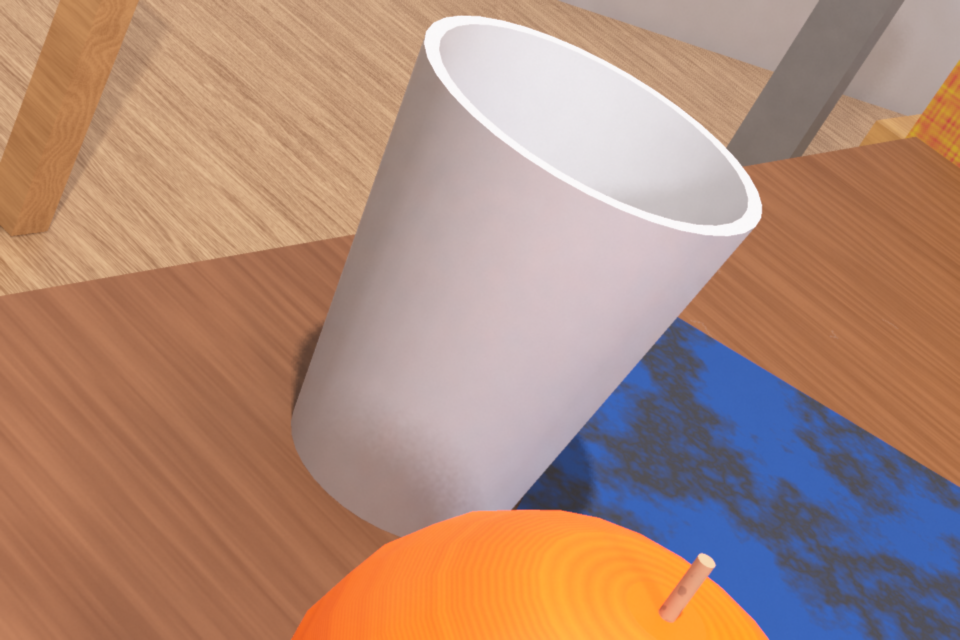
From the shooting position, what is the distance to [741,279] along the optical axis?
20.31 inches

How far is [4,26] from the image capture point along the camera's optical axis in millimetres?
2401

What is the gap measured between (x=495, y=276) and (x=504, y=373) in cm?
2.1

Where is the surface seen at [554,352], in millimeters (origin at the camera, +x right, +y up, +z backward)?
(14, -6, -286)

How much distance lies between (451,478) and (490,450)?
0.011 meters

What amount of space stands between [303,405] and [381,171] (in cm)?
5.6

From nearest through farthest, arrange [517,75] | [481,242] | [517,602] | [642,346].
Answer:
1. [517,602]
2. [481,242]
3. [642,346]
4. [517,75]

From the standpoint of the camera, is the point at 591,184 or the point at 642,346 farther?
the point at 591,184

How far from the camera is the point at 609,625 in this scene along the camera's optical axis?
19.4cm

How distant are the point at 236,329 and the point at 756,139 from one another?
69.82 inches

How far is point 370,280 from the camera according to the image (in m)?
0.297

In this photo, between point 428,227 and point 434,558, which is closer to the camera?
point 434,558

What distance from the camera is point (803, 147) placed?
6.711 feet

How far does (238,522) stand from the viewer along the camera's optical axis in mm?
297

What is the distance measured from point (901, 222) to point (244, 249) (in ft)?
5.343

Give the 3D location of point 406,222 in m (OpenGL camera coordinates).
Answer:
(-0.014, 0.018, -0.286)

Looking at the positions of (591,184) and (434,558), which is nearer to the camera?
(434,558)

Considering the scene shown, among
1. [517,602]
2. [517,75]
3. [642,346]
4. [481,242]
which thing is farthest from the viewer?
[517,75]

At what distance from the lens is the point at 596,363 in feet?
0.958

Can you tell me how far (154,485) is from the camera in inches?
11.58

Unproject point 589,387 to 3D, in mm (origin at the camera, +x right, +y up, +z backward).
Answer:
(21, -13, -298)

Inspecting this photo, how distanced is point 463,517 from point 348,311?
0.306 ft

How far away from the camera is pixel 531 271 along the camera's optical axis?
275mm
